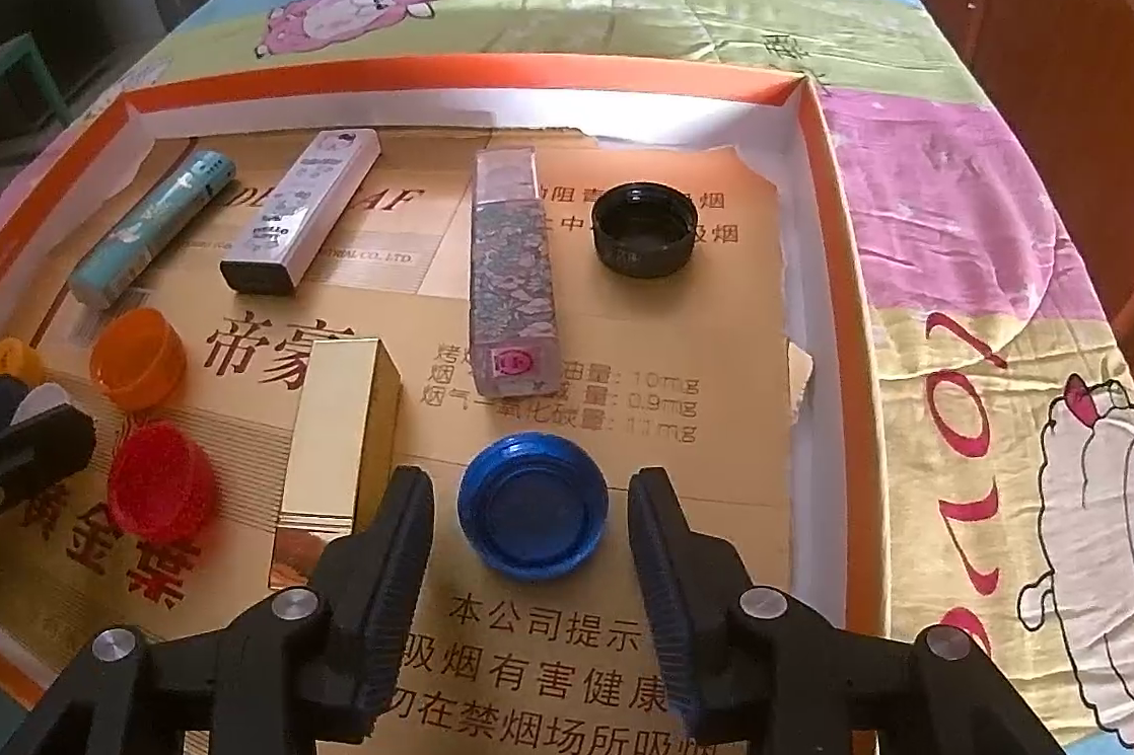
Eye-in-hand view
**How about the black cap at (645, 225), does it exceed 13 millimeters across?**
yes

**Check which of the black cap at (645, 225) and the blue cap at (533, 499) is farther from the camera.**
black cap

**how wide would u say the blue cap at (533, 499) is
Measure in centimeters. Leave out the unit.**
3.0

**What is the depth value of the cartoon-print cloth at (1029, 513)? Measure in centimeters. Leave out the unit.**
11.8

